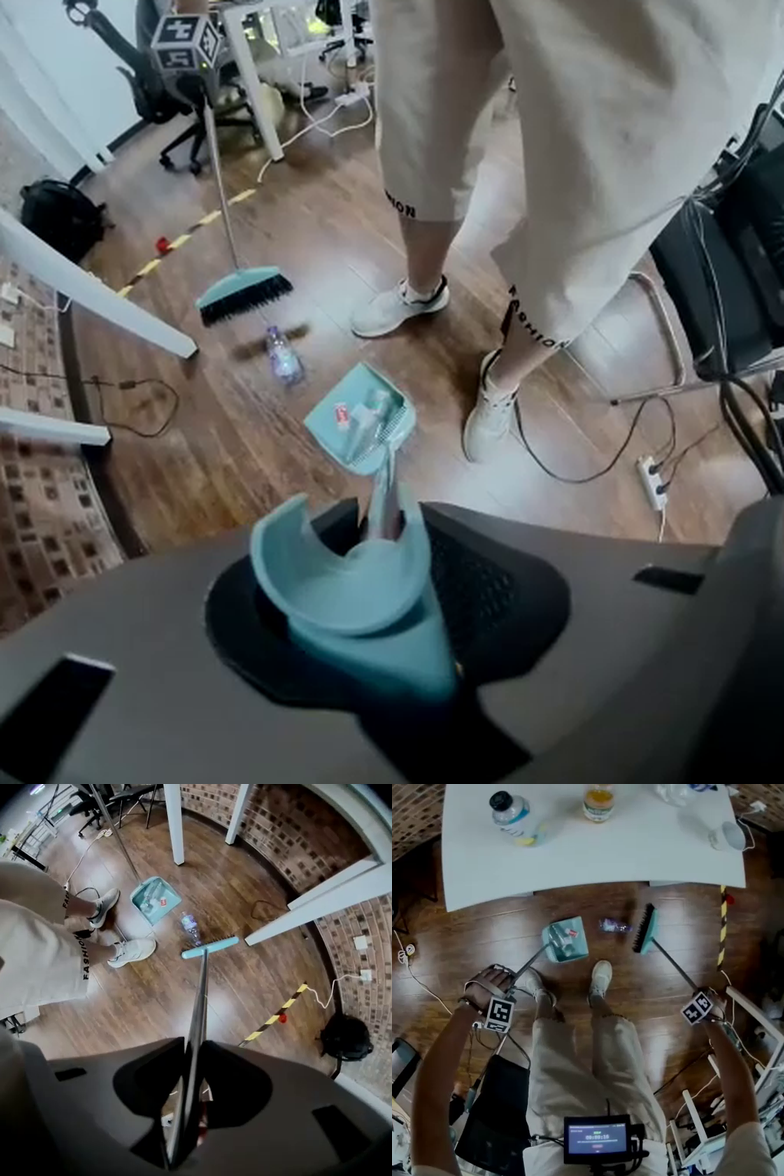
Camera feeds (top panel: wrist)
Operator: is the spot at 161,332 more distant from the lens than the spot at 139,325
Reply YES or NO.
Robot: YES.
Operator: I'd like the distance from the camera to the spot at 153,303.
Robot: 769 millimeters.
Operator: Give me the direct distance from the spot at 139,325 to the spot at 217,432.
Robot: 366 millimeters.
Operator: What distance is the spot at 171,418 from the camera at?
Robot: 696 millimeters.
Operator: Is it more than 1000 millimeters from the camera to the spot at 217,432? Reply YES or NO.
Robot: NO.
Operator: What distance separates the spot at 351,221 from the camera?
Robot: 827 millimeters.
Operator: Work out how far the spot at 199,497 is from the camera's viewpoint.
Robot: 658 millimeters.
